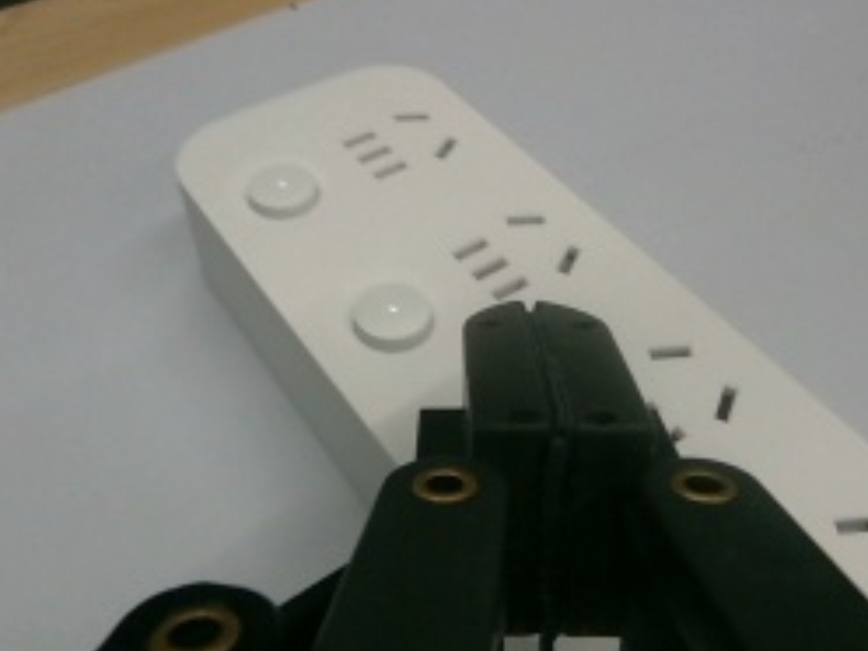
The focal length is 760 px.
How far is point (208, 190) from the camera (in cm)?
15.7
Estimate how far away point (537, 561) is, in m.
0.08
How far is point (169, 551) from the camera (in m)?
0.15
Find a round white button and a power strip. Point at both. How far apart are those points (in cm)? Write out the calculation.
Round white button: at (393, 316), depth ≈ 13.7 cm
Power strip: at (474, 211), depth ≈ 15.6 cm
Gap in the image plane ≈ 2.8 cm
Depth gap = 15.6 − 13.7 = 1.9 cm
Straight-line distance = √(gap in the image plane² + depth gap²) = √(2.8² + 1.9²) = 3.4 cm
